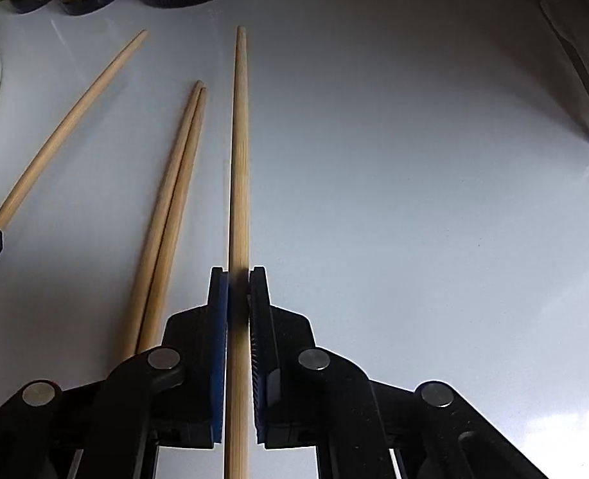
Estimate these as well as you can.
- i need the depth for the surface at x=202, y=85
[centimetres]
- The depth is 22.5cm.
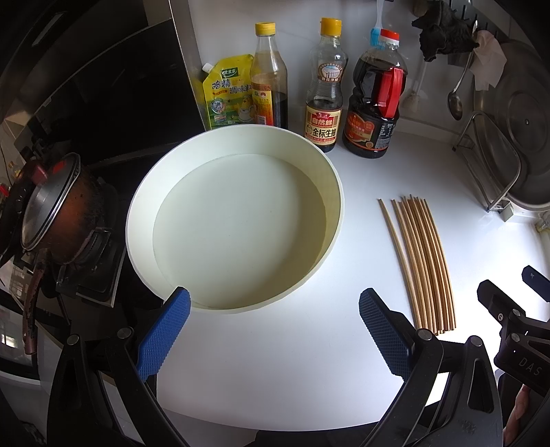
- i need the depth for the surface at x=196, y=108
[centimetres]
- The depth is 35.1cm.
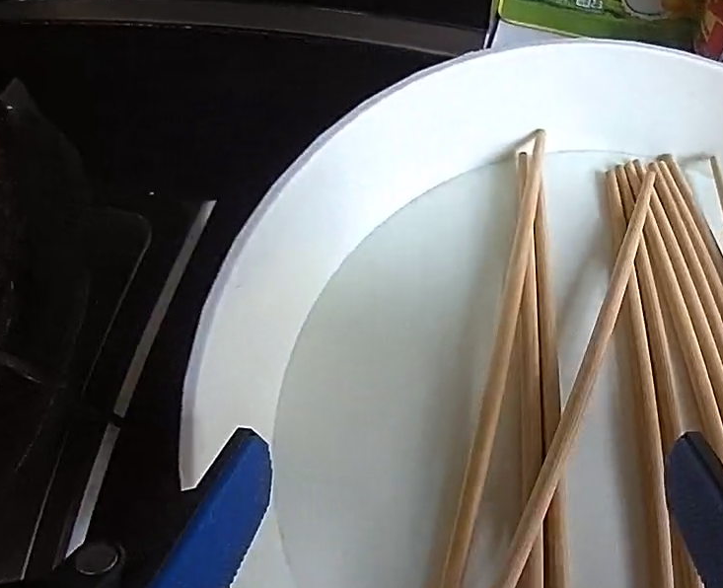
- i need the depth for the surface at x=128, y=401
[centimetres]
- The depth is 24.3cm.
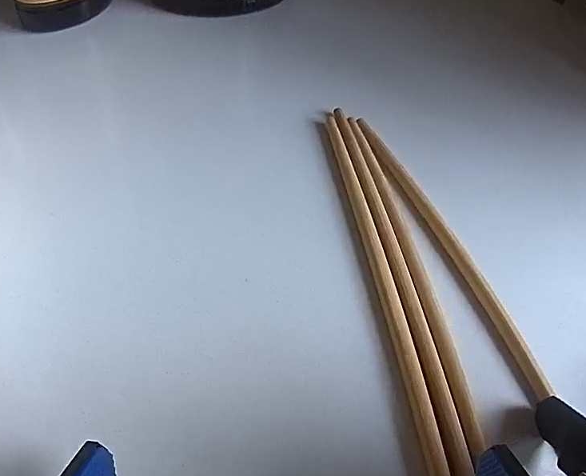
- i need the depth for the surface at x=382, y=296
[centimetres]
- The depth is 17.8cm.
